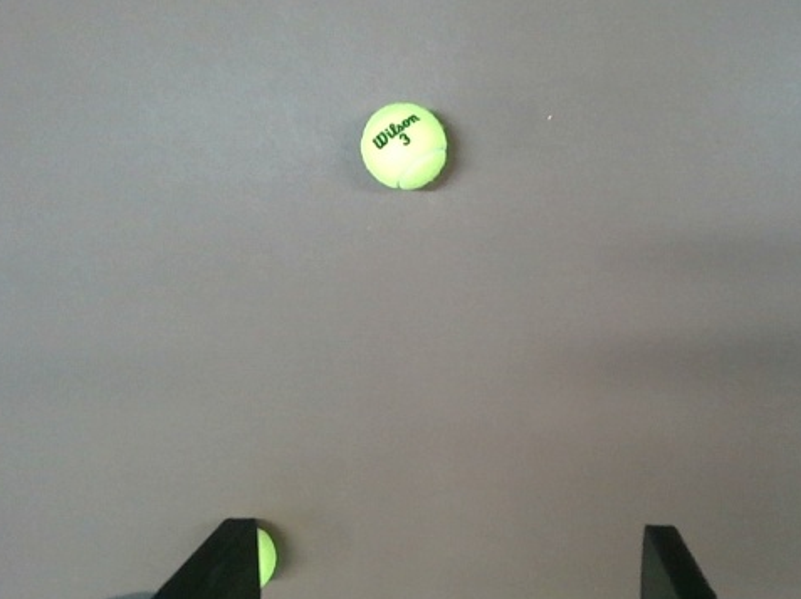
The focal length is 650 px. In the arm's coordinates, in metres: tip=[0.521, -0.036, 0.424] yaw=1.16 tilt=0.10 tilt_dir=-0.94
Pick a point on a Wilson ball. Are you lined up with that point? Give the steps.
Wilson ball: at (403, 146)
Going straight down, the gripper lands at: (505, 301)
Error right in the image ~ -0.074 m
Error up in the image ~ 0.132 m
Image right, in the arm's axes = (cos(yaw), sin(yaw)) = (cos(1.16), sin(1.16)) = (0.399, 0.917)
Image up, in the arm's axes = (-sin(yaw), cos(yaw)) = (-0.917, 0.399)
Move = error right * image right + error up * image up = -0.074 * (0.399, 0.917) + 0.132 * (-0.917, 0.399) = (-0.151, -0.015) m
Goal = tip + move = (0.521, -0.036) + (-0.151, -0.015) = (0.370, -0.051) m
Length of the move = sqrt((-0.151)**2 + (-0.015)**2) = 0.152 m
Lined up (within 0.02 m)? 0.152 >= 0.02, so no
